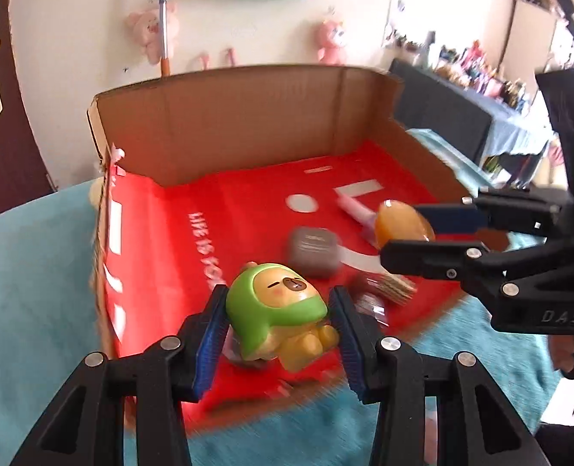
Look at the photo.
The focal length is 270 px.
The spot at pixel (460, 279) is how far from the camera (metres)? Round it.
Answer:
Close to 0.10 metres.
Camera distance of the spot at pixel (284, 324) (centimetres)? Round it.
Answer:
The depth is 9 centimetres.
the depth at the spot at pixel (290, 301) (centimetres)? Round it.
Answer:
9 centimetres, roughly.
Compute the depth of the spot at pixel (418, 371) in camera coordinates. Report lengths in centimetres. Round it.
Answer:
Around 6 centimetres.
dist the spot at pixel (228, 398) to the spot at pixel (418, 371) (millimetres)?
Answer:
Looks like 141 millimetres.
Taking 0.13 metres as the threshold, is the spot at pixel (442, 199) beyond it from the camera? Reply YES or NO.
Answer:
YES
